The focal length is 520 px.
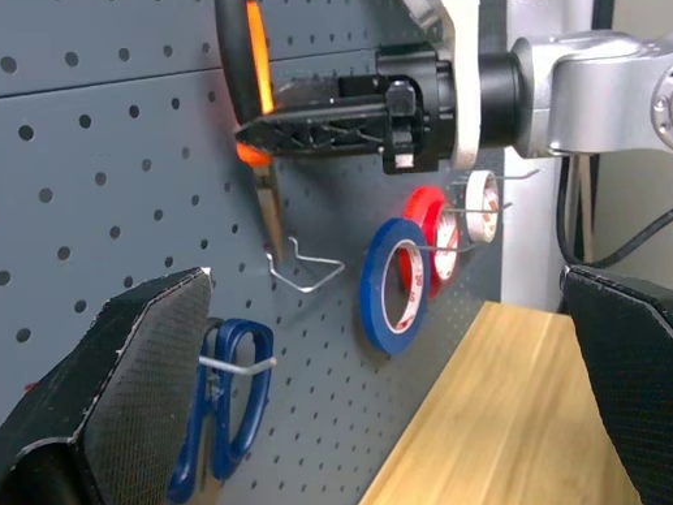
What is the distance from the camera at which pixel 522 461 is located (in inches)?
19.03

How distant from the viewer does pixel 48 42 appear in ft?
0.63

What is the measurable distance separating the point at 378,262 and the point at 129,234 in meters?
0.21

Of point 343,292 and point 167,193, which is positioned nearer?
point 167,193

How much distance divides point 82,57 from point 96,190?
0.05 m

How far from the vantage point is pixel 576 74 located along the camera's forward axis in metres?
0.24

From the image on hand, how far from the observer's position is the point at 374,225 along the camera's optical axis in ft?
1.39

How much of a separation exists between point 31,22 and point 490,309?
0.66 m

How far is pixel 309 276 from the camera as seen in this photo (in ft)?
1.17

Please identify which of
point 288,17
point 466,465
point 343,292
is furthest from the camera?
point 466,465

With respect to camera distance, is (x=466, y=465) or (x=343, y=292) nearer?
(x=343, y=292)

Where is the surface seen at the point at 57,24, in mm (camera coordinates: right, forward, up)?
(-107, 193, 88)

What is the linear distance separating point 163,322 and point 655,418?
7.6 cm

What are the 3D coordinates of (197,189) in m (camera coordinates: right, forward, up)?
(-0.073, 0.268, 0.033)

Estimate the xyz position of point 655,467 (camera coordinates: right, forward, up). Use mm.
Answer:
(47, 75, -32)

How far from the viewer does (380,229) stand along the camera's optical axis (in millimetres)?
420

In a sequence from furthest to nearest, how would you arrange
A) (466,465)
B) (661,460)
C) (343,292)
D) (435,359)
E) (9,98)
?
(435,359), (466,465), (343,292), (9,98), (661,460)

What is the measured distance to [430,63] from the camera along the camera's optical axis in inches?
9.84

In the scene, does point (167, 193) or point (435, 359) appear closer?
point (167, 193)

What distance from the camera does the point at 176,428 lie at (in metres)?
0.09

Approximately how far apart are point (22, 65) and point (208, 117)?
0.10m

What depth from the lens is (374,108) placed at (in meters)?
0.25

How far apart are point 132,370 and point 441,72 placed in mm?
226
